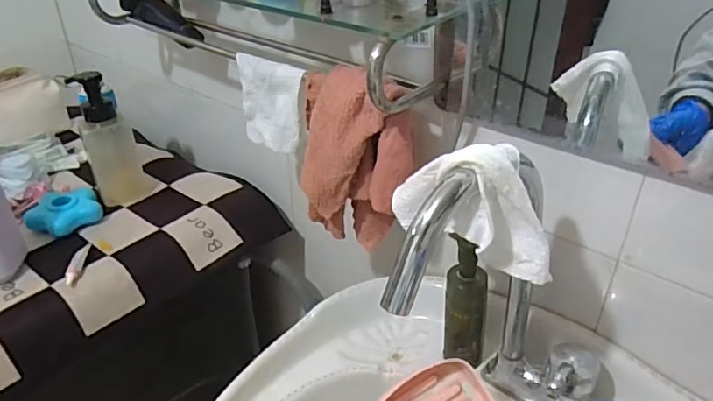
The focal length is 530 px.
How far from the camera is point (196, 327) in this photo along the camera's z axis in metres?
0.88

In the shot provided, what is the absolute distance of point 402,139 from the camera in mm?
550

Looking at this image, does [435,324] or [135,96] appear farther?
[135,96]

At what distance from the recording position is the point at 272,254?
2.835ft

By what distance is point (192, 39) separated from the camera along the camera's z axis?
29.62 inches

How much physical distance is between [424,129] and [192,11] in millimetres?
455

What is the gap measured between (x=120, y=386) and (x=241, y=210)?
320 millimetres

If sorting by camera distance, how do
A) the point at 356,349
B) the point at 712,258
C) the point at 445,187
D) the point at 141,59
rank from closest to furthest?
the point at 445,187, the point at 712,258, the point at 356,349, the point at 141,59

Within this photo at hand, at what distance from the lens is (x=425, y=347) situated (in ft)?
2.19

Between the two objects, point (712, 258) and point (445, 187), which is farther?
point (712, 258)

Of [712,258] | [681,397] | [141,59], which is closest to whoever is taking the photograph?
[712,258]

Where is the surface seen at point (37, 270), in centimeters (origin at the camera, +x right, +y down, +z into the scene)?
(-42.1, 9.3, 69.9)

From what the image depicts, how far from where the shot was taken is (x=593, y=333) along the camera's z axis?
0.59 meters

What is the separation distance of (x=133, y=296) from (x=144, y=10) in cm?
42.4

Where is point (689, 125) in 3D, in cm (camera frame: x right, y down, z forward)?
(47.1, -10.6, 74.9)

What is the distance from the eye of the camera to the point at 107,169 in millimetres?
822

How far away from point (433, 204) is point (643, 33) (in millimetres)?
1880

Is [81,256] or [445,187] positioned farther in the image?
[81,256]

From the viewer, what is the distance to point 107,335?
0.77 m

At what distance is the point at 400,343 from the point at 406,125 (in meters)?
0.29

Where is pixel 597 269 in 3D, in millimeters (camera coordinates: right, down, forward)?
(255, 73, 561)

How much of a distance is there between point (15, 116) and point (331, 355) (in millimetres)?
745

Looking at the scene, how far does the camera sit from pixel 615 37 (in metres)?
2.00
